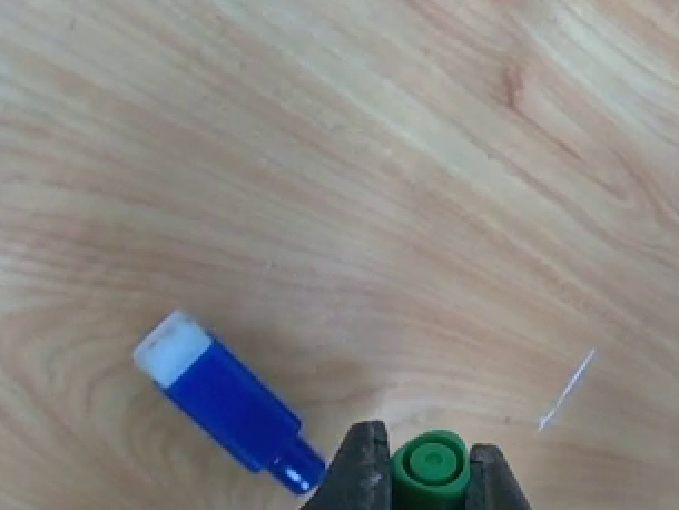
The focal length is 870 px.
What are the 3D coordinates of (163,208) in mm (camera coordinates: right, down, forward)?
(-30, -8, 157)

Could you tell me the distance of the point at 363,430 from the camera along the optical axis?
5.83 inches

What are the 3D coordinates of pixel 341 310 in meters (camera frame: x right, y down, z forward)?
(0.001, 0.011, 0.169)

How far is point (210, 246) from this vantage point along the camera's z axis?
0.524 feet

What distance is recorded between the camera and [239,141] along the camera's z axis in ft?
0.53

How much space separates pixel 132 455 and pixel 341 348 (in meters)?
0.04

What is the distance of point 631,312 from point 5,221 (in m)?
0.13

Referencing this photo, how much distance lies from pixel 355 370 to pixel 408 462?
0.160ft

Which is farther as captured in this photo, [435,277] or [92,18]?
[435,277]

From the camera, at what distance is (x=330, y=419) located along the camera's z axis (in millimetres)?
170

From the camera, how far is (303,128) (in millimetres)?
164

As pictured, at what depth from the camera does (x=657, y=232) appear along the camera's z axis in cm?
19.3

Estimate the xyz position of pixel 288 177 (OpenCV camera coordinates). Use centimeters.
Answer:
(-0.9, -1.4, 16.3)

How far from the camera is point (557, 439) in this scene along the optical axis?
0.617 ft

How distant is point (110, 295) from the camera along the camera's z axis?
0.507 ft

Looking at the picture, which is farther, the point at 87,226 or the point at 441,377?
the point at 441,377

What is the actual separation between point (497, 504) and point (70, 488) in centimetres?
8.3

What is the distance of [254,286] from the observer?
0.16m

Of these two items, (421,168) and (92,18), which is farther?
(421,168)

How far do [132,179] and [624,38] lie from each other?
0.346 ft

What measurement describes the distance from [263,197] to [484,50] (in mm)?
53
